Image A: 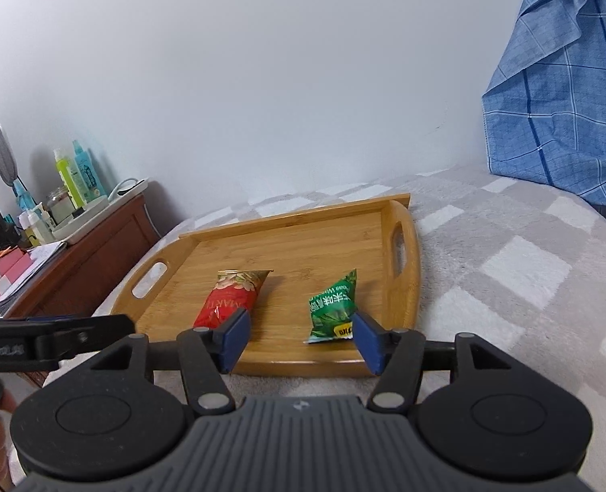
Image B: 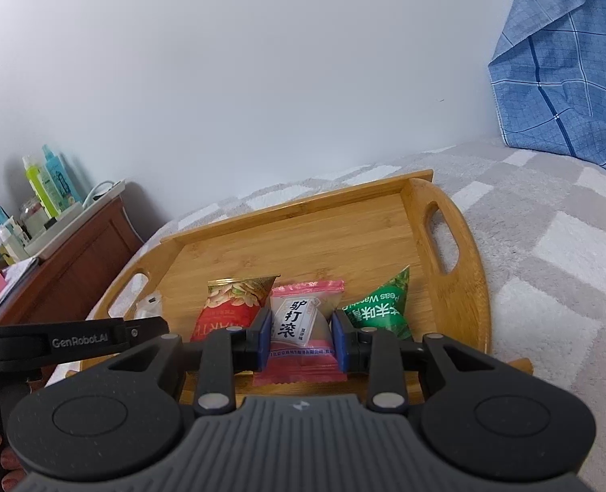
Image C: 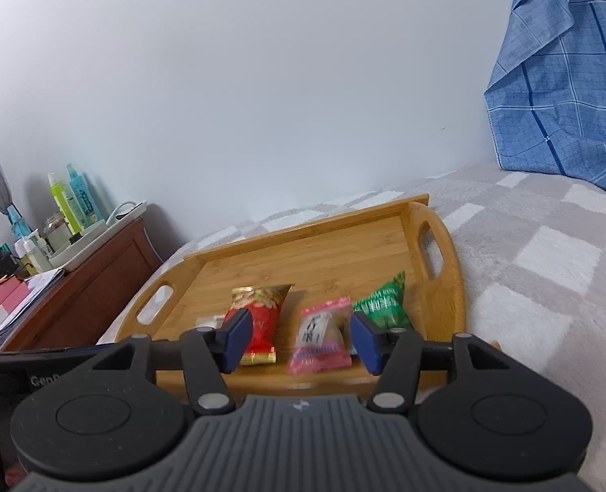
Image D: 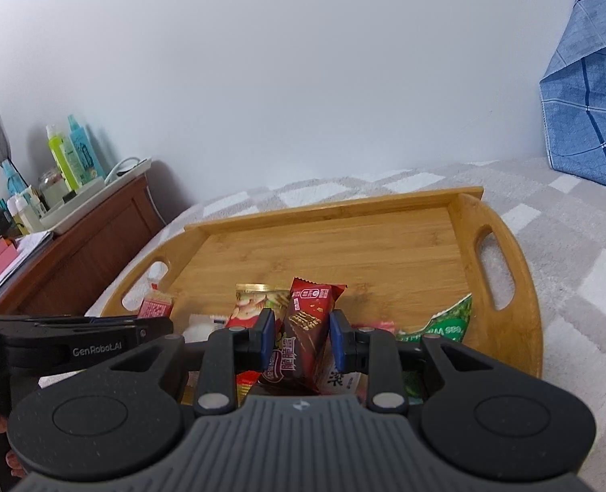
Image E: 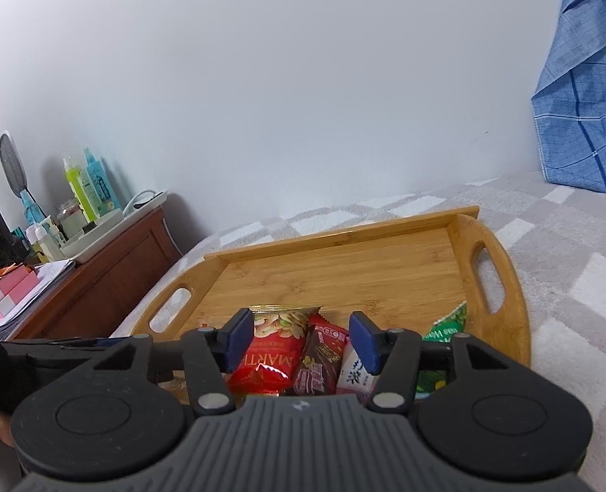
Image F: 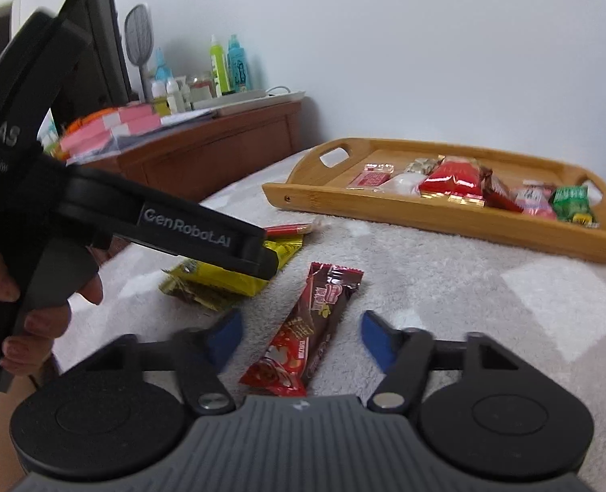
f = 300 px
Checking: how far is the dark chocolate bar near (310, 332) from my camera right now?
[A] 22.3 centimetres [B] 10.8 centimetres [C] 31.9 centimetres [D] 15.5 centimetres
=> D
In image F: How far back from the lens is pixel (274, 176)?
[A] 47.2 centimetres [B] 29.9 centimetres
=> A
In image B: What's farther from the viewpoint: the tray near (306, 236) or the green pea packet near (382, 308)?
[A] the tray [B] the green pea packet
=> A
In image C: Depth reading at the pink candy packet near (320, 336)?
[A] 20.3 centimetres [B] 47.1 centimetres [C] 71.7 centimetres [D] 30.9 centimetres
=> A
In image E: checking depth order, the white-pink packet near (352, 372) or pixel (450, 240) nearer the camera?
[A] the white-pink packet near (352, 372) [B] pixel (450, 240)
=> A
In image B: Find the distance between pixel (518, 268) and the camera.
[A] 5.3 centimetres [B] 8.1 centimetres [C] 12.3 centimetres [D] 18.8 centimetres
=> D
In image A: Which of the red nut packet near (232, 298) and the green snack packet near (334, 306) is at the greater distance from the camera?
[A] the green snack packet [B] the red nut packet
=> B
